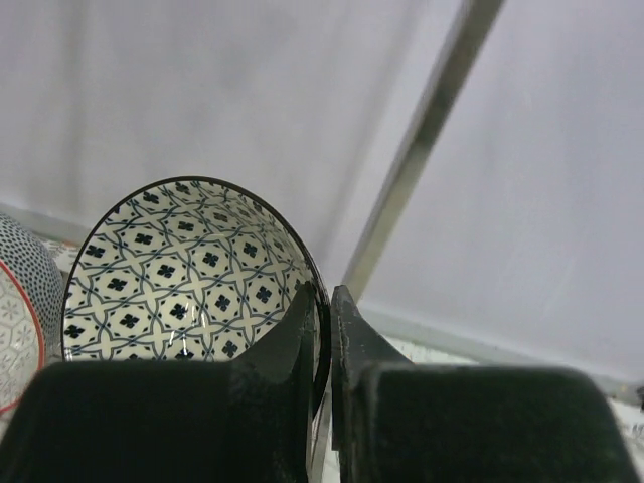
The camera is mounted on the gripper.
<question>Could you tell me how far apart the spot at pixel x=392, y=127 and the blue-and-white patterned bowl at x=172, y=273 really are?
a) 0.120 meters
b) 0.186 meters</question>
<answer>b)</answer>
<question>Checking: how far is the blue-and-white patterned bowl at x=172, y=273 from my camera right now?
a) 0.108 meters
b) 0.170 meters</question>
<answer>b)</answer>
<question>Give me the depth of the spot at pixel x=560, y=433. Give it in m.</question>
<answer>0.031 meters.</answer>
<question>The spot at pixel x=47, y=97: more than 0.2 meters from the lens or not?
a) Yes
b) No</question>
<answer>a)</answer>
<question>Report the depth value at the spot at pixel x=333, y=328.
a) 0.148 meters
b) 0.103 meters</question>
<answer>b)</answer>
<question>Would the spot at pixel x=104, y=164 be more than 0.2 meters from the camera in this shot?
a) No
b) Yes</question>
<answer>b)</answer>
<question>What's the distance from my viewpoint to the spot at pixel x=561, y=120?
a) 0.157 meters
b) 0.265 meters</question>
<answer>b)</answer>
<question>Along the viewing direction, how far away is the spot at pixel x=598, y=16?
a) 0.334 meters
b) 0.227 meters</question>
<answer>b)</answer>
